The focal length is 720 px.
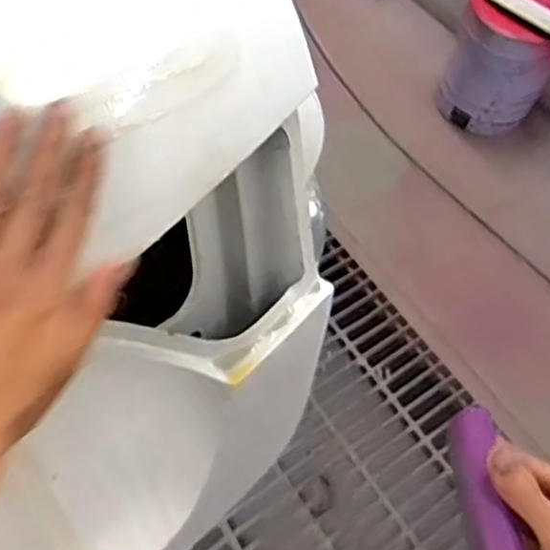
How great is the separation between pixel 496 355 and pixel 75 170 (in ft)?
4.44

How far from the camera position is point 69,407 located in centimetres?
51.7

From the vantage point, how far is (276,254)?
58.2cm

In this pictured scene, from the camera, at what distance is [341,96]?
71.13 inches

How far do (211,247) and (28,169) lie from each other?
23.5cm

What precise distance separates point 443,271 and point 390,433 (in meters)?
0.38

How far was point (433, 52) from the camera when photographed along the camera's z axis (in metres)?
2.11

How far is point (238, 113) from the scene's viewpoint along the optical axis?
0.46 metres

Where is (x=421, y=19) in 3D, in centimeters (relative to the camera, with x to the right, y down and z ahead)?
(43.6, -77.6, 210.4)

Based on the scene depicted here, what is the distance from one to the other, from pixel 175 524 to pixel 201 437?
67 millimetres

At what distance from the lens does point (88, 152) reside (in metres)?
0.39

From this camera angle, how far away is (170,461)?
0.56 metres

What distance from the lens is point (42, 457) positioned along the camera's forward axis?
513mm

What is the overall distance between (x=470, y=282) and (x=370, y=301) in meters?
0.23

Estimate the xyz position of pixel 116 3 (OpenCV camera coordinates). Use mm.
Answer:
(-104, -178, 442)

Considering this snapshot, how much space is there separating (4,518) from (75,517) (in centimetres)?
5.0

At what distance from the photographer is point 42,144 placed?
1.221 feet

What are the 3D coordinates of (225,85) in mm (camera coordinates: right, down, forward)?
(-33, -123, 447)
